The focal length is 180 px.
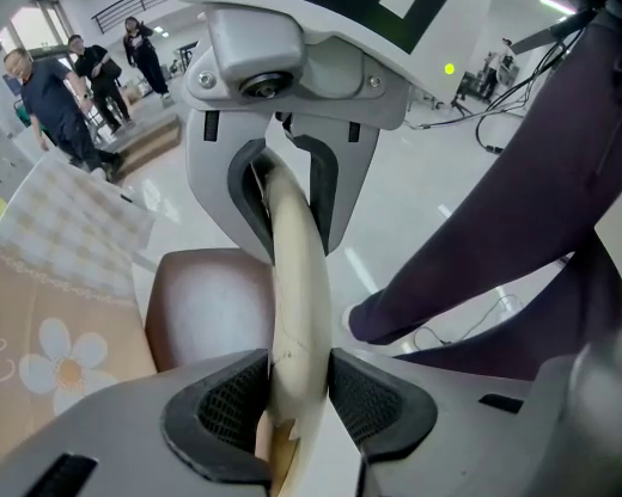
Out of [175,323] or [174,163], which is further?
[174,163]

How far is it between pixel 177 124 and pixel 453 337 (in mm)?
3035

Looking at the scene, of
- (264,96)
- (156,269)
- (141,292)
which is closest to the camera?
(264,96)

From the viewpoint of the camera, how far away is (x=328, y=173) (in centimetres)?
11.4

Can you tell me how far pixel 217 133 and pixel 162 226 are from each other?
1343 millimetres

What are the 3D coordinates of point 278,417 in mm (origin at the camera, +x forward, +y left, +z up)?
(68, 15, -85)

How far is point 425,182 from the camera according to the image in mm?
1137

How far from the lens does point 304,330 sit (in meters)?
0.084

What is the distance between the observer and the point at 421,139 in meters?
1.406

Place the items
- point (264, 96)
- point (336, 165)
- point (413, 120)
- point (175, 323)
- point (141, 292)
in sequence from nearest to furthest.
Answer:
point (264, 96) → point (336, 165) → point (175, 323) → point (141, 292) → point (413, 120)

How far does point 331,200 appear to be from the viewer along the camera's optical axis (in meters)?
0.122

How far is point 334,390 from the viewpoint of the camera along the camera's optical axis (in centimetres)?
8.4

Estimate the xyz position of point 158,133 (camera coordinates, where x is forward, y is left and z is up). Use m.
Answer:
(1.482, 1.693, 1.376)

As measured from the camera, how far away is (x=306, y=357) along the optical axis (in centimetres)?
7.8

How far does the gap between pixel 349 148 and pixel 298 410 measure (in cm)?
14.4

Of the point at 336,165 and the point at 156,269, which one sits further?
the point at 156,269

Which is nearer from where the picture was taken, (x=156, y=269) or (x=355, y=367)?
(x=355, y=367)

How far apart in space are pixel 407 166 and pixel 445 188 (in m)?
0.310

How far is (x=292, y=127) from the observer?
87 mm

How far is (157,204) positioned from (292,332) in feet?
5.292

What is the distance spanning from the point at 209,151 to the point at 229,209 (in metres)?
0.036

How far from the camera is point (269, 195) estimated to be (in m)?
0.123

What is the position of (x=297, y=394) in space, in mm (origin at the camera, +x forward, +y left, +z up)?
(71, 5, -70)
